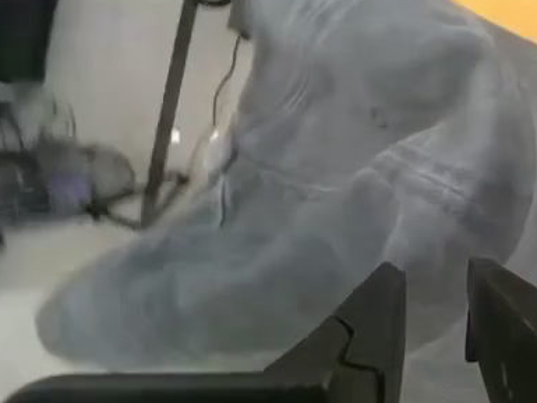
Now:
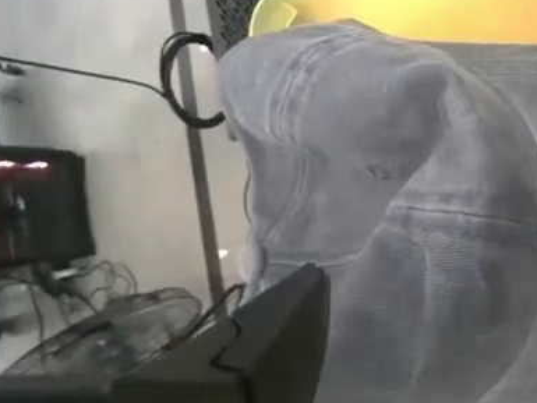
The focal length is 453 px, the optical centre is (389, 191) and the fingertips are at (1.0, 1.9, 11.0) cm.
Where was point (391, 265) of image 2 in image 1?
[364, 212]
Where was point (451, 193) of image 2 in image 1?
[446, 165]
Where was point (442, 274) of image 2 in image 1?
[408, 238]
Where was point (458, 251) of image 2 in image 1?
[431, 222]
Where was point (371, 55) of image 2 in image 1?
[422, 1]
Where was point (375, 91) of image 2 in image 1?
[411, 38]
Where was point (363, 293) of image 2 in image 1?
[327, 227]
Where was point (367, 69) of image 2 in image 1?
[412, 13]
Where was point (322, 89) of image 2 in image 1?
[359, 15]
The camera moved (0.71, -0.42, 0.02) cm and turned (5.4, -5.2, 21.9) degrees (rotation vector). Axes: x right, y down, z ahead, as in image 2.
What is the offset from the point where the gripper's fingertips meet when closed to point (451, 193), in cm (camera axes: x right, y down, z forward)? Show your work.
Same point in image 1: (446, 165)
Lens distortion: small
Corrected for the turn = (446, 165) rotated by (-5.4, 5.2, -21.9) degrees = (481, 179)
Shift in x = 481 - 451 = 30 px
Pixels from centre = 481 - 389 = 92 px
Depth = (focal length * move right - pixels from centre * move ahead) / shift = (453 * 0.71 - 92 * 0.02) / 30 = (321.63 - 1.84) / 30 = 319.79 / 30 = 10.7 cm
Right of the camera = (x - centre x) * depth / focal length = (451 - 389) * 10.7 / 453 = 1.5 cm
Down from the camera = (y - centre y) * depth / focal length = (193 - 191) * 10.7 / 453 = 0.0 cm
From the fingertips = (right, down, depth) - fingertips = (1.5, 0.0, 10.7) - (1.0, 1.9, 11.0) = (0.5, -1.9, -0.3) cm
Between the fingers? no
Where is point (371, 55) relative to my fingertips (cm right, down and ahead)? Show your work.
Same point in image 1: (422, 1)
Lens distortion: small
Corrected for the turn = (422, 1) rotated by (-5.4, 5.2, -21.9) degrees = (397, 42)
Shift in x = 397 - 371 = 26 px
Pixels from centre = 397 - 389 = 8 px
Depth = (focal length * move right - pixels from centre * move ahead) / shift = (453 * 0.71 - 8 * 0.02) / 26 = (321.63 - 0.16) / 26 = 321.47 / 26 = 12.4 cm
Right of the camera = (x - centre x) * depth / focal length = (371 - 389) * 12.4 / 453 = -0.5 cm
Down from the camera = (y - centre y) * depth / focal length = (55 - 191) * 12.4 / 453 = -3.7 cm
From the fingertips = (right, down, depth) - fingertips = (-0.5, -3.7, 12.4) - (1.0, 1.9, 11.0) = (-1.5, -5.6, 1.4) cm
Between the fingers? no
